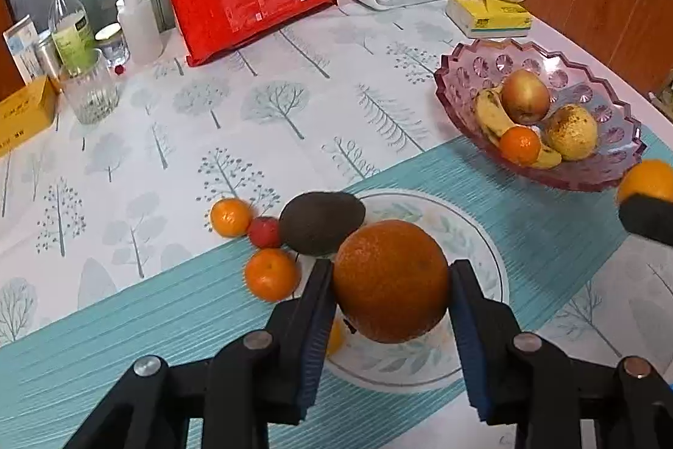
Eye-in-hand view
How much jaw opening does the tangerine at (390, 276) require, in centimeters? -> 3.6 centimeters.
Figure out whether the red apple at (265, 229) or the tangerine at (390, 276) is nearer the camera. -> The tangerine.
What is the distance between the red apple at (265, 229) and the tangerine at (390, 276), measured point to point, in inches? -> 9.4 inches.
